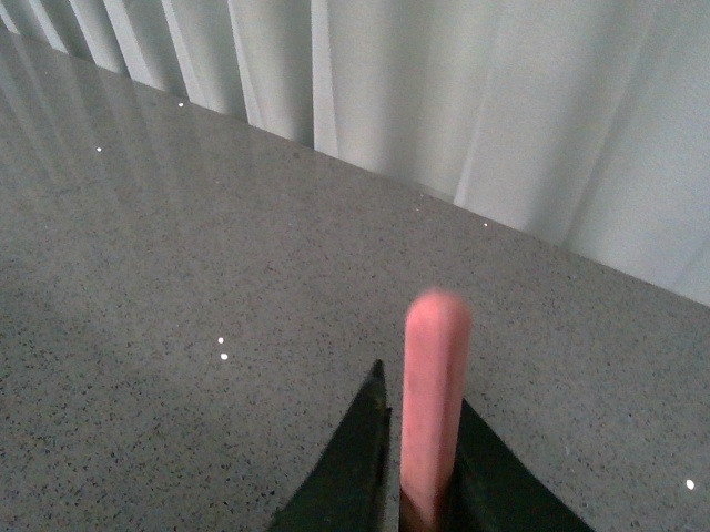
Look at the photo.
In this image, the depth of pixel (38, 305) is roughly 38.7 cm.
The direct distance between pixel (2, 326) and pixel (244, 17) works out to 40.5 cm.
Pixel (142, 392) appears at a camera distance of 32.0 cm.
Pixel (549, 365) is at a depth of 33.2 cm.
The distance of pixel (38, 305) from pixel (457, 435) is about 43.3 cm.
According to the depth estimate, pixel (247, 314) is 37.4 cm from the camera.
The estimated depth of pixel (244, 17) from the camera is 50.6 cm.
